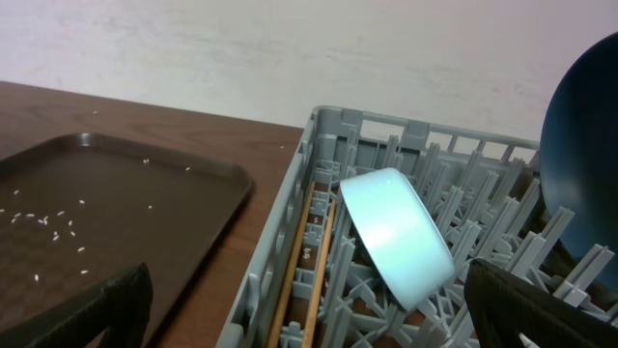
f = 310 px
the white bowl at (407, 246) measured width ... 2.0 inches
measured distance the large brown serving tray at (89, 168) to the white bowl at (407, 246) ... 16.2 inches
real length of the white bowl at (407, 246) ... 3.9 inches
